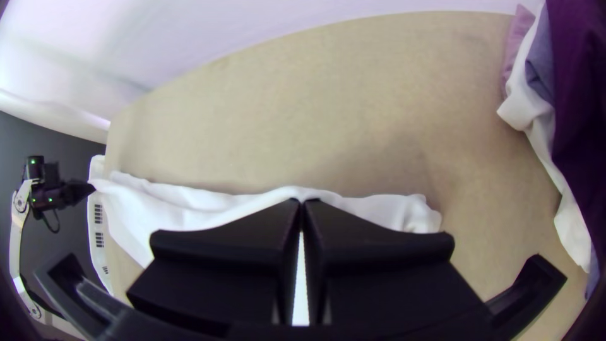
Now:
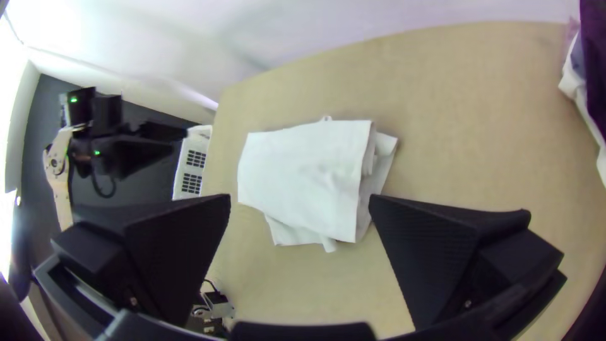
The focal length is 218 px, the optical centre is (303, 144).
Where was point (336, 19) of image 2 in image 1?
[195, 33]
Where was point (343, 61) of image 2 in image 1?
[189, 89]
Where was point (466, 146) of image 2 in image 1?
hidden
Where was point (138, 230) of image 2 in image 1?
on the gripper
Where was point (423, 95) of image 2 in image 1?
[262, 135]
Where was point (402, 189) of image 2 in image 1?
hidden
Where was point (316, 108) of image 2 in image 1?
[163, 149]
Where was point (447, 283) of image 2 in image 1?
on the gripper
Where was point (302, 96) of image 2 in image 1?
[155, 133]
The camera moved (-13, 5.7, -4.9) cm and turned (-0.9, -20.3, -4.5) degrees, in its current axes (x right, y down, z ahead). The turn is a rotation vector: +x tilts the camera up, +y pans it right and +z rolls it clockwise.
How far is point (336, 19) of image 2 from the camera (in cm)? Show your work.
Same point in image 1: (195, 33)
Lens distortion: too large to triangulate
Depth by eye ≈ 42.2 cm
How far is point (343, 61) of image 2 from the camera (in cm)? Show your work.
Same point in image 1: (189, 89)
Lens distortion: too large to triangulate
Depth by eye ≈ 38.0 cm
